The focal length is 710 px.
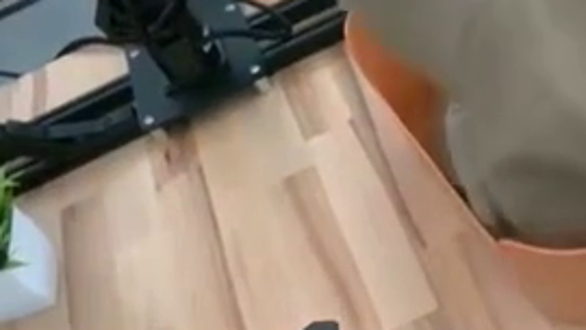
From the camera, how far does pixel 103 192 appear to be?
0.680 meters

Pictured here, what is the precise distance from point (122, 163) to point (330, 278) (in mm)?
265

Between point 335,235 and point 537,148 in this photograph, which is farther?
point 335,235

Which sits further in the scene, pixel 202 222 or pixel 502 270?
pixel 202 222

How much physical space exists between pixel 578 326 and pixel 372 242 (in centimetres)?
16.7

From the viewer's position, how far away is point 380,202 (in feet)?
1.802

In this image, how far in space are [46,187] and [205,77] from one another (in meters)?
0.184

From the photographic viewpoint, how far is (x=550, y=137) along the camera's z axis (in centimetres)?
33.6

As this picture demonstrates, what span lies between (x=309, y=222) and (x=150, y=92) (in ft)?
0.758

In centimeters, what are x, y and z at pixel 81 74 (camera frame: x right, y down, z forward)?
(-21.7, -9.2, 79.9)

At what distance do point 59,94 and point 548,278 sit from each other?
1.900 ft

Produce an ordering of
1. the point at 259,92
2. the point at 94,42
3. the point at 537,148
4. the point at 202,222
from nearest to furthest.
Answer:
1. the point at 537,148
2. the point at 202,222
3. the point at 259,92
4. the point at 94,42

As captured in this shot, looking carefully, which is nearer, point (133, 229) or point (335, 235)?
point (335, 235)

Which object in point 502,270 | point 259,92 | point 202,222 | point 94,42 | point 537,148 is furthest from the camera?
point 94,42

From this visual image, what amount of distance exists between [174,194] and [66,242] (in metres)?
0.105

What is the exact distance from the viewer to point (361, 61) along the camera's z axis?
52.7 centimetres

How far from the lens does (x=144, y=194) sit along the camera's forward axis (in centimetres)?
65.7

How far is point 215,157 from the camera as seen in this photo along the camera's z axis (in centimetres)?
65.1

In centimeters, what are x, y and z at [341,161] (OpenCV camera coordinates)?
(4.2, -0.2, 59.3)

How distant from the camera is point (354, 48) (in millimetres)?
528

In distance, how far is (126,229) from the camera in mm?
637

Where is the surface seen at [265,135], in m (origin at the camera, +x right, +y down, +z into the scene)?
(-0.021, -0.025, 0.646)

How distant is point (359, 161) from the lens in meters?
0.585
